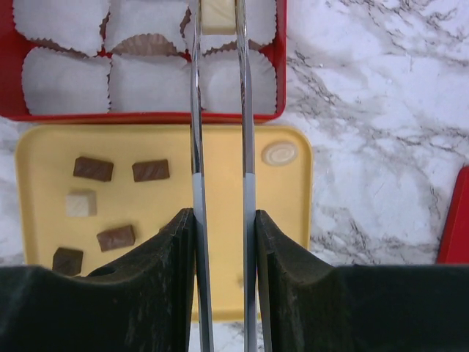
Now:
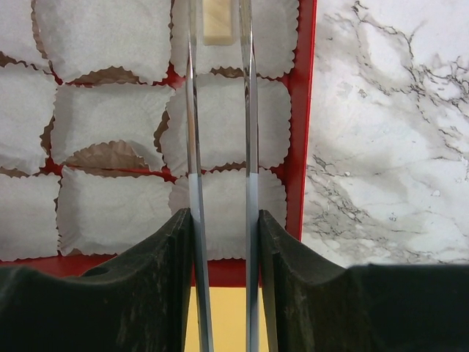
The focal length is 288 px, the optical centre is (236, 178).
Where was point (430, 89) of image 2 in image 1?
[378, 1]
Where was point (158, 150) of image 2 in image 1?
[183, 36]
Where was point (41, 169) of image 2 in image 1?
[98, 52]
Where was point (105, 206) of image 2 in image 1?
[141, 89]
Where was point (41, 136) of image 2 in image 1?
[100, 26]
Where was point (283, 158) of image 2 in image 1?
[272, 40]
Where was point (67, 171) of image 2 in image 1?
[115, 58]
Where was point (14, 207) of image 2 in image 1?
[73, 91]
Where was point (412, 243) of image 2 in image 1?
[375, 122]
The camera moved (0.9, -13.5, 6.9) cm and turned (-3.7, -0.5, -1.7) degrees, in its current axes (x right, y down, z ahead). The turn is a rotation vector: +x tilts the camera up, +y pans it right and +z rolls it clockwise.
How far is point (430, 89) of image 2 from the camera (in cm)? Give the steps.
Match in image 1: (378, 1)
Lens distortion: small
Corrected for the turn = (378, 1) rotated by (3.7, 0.5, 1.7) degrees = (393, -22)
Parallax in y = -22 − 89 = -111 px
Pixels from centre = -22 − 178 = -200 px
Depth = (focal length × move down − pixels from centre × move ahead) / parallax = (288 × (-13.5) − (-200) × 6.9) / (-111) = (-3888 − (-1380)) / (-111) = -2508 / (-111) = 22.6 cm
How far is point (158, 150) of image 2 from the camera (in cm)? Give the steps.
Match in image 1: (183, 36)
Lens distortion: small
Corrected for the turn = (183, 36) rotated by (3.7, 0.5, 1.7) degrees = (188, 11)
Parallax in y = 11 − 150 = -139 px
Pixels from centre = 11 − 178 = -167 px
Depth = (focal length × move down − pixels from centre × move ahead) / parallax = (288 × (-13.5) − (-167) × 6.9) / (-139) = (-3888 − (-1152.3)) / (-139) = -2735.7 / (-139) = 19.7 cm
